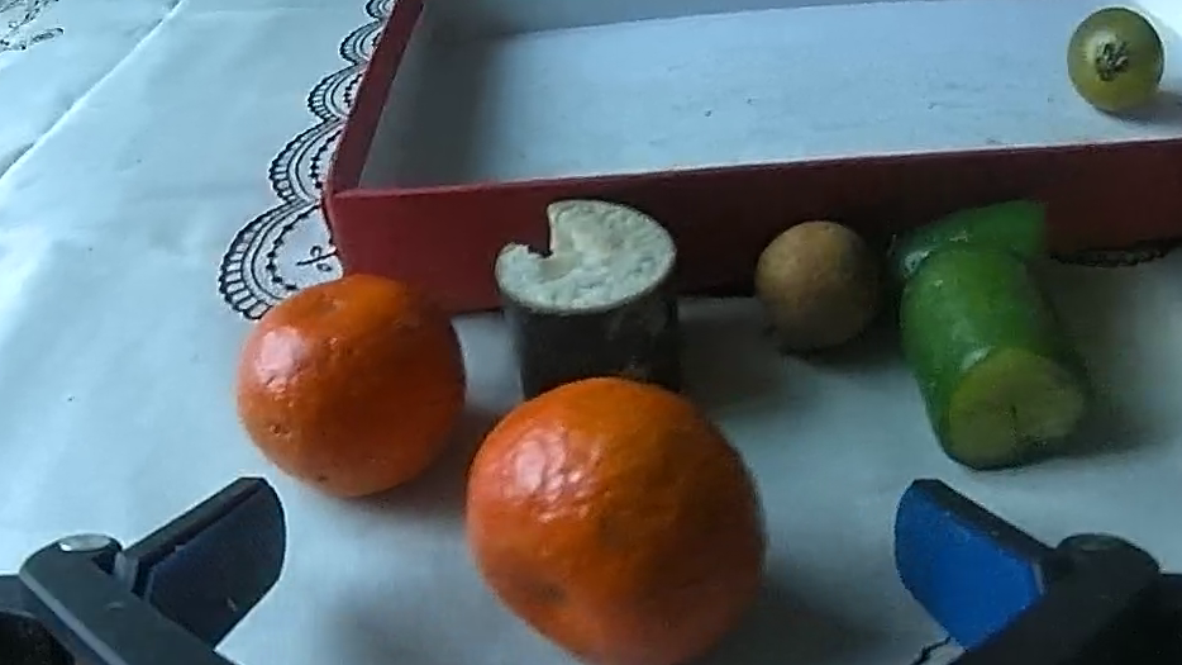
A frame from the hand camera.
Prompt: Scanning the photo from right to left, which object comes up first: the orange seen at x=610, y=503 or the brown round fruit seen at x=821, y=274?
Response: the brown round fruit

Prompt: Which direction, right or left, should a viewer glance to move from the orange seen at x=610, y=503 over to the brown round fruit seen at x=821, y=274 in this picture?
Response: right

